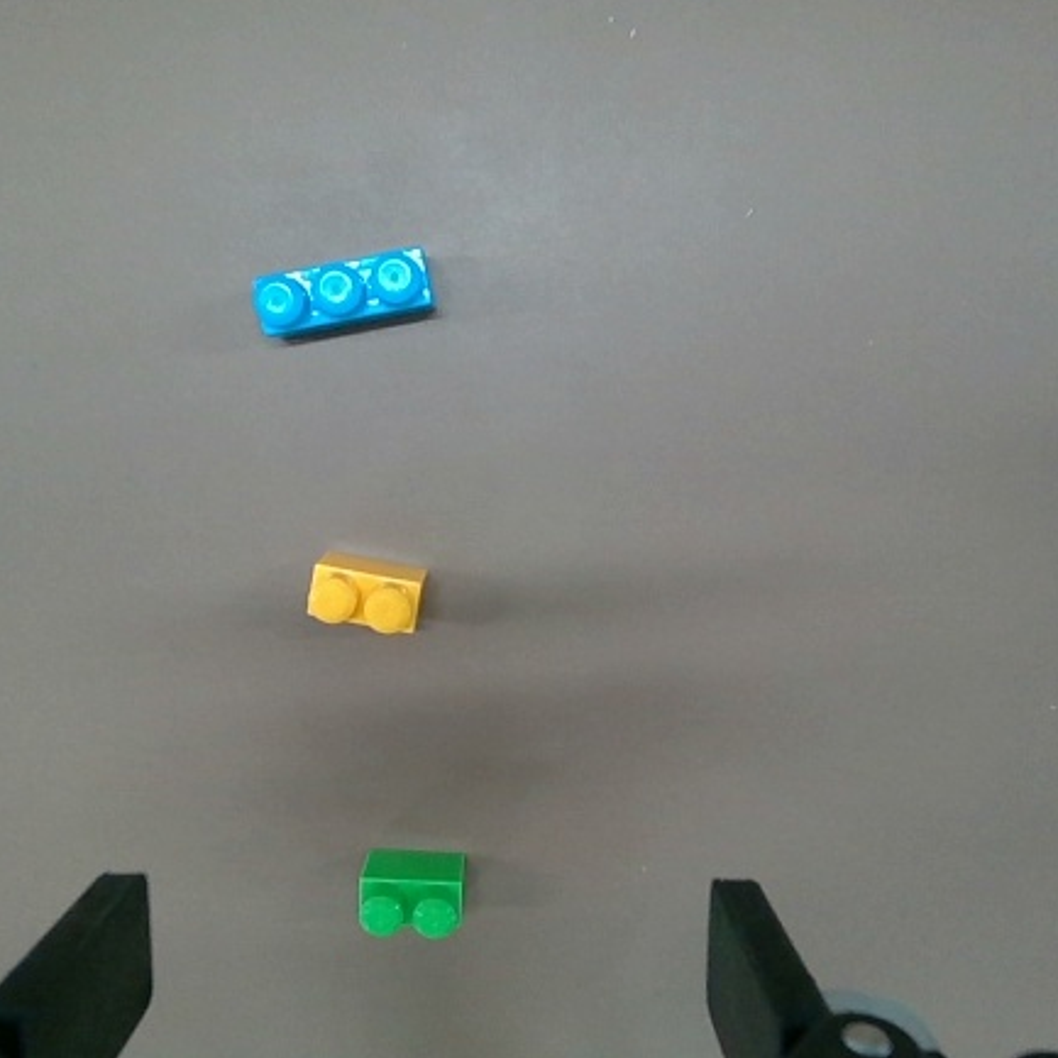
> Among the yellow block and the blue brick @ [321, 299], which one is larger lengthwise?
The blue brick.
